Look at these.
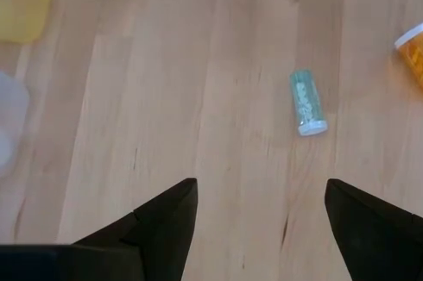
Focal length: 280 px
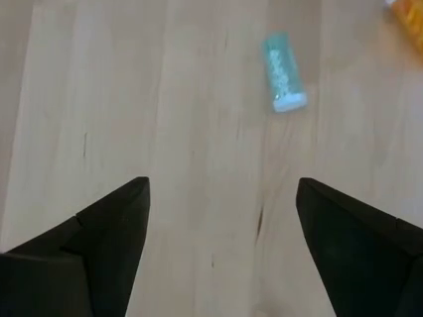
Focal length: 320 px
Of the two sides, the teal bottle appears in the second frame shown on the right.
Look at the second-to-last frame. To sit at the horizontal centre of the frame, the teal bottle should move left.
